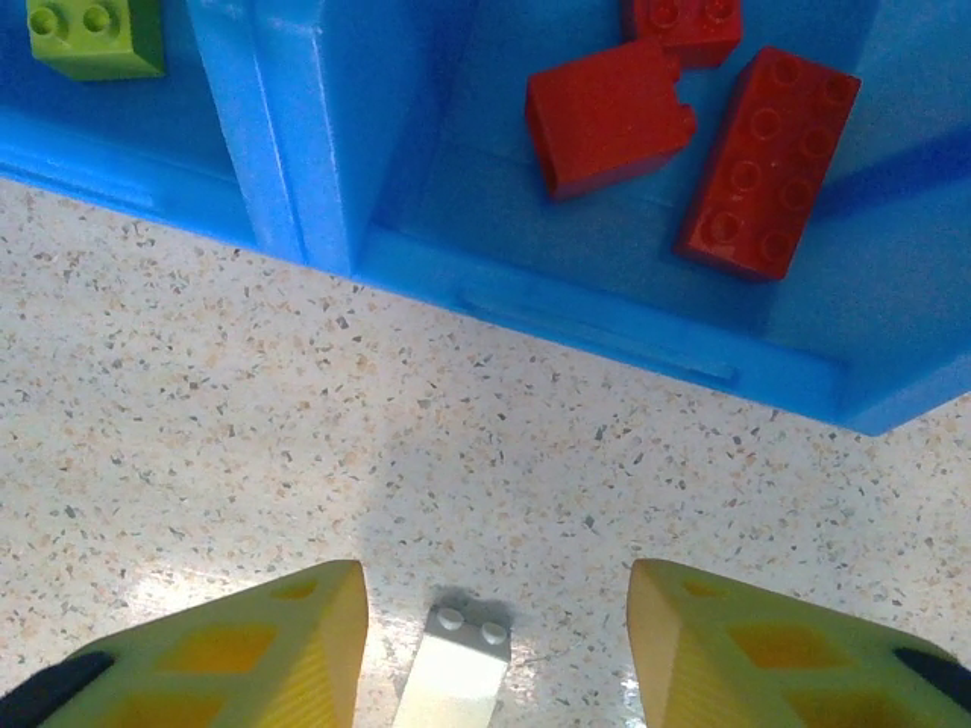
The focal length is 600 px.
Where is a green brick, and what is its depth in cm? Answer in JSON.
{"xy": [109, 38], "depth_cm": 18.0}
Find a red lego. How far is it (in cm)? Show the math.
Location: (791, 105)
Endpoints: (728, 269), (807, 60)
Apparent size = √((807 − 728)² + (269 − 60)²) = 223 px
Real size ≈ 6.5 cm
Distance = focal length × real size / apparent size = 600 × 6.5 / 223 = 17.5 cm
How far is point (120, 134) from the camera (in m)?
0.201
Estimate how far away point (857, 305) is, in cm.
15.3
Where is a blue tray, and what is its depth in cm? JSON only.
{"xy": [369, 112], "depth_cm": 12.5}
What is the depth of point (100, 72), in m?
0.193
